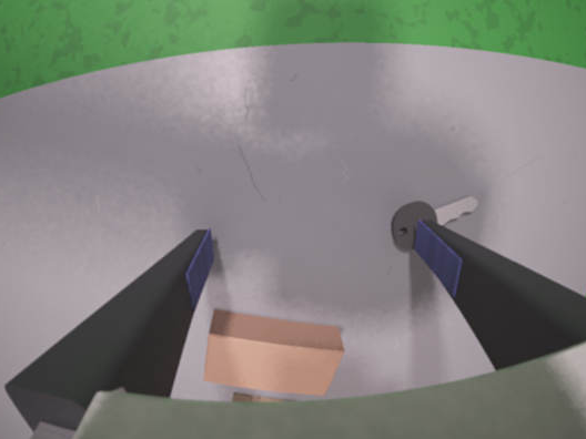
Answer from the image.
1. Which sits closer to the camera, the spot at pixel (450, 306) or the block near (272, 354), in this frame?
The block near (272, 354) is closest.
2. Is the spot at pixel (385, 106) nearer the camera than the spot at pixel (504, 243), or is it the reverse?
The spot at pixel (385, 106) is the nearer one.
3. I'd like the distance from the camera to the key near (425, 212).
Close to 0.131 metres.
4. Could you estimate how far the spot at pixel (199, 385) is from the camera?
The depth is 0.163 metres.
